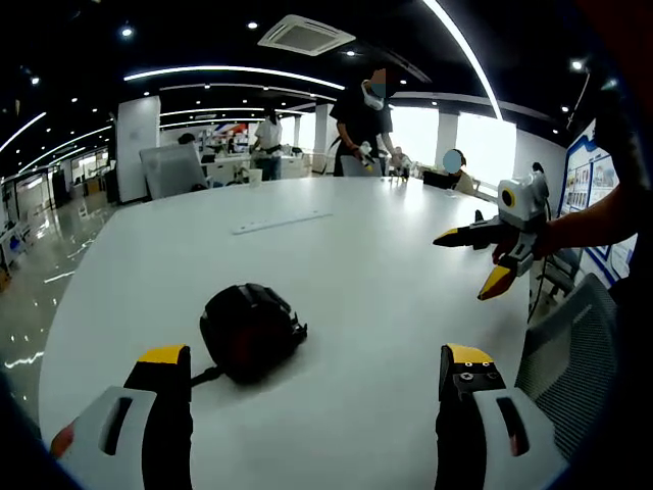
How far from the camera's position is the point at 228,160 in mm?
2971

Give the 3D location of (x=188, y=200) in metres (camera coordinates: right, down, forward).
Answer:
(-0.568, -0.198, 0.777)

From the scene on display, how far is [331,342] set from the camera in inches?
9.44

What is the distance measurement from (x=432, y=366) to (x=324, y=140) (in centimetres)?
650.9

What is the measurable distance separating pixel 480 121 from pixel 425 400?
5652mm

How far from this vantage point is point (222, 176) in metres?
2.996

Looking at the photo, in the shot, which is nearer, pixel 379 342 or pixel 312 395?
pixel 312 395

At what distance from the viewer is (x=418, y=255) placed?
1.500 ft

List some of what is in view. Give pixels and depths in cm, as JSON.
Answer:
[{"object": "tape measure", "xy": [250, 330], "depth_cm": 15.9}]

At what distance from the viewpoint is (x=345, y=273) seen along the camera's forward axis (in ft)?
1.244

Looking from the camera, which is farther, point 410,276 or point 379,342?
point 410,276

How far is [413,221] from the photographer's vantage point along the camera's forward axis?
2.264 feet

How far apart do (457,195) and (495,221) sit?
1.473 metres

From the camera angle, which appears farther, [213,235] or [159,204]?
[159,204]

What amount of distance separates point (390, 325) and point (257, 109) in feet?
22.208

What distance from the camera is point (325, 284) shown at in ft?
1.130

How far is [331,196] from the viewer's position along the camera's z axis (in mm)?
899

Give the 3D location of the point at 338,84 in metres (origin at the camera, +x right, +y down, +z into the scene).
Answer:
(0.388, -3.778, 3.943)
